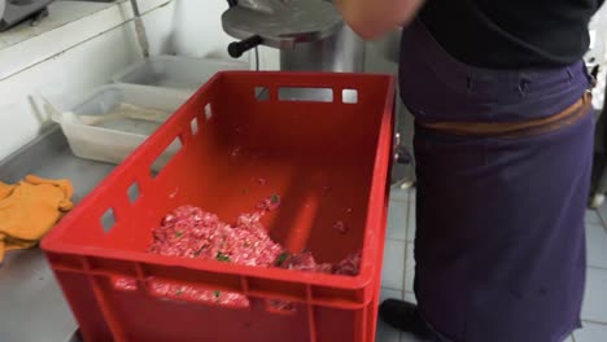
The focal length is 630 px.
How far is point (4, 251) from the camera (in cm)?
105.8
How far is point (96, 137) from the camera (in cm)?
124.6
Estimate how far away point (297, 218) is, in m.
1.212
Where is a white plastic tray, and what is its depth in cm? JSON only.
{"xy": [117, 128], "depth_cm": 132.8}
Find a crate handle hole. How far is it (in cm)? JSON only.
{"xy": [306, 95], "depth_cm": 132.5}
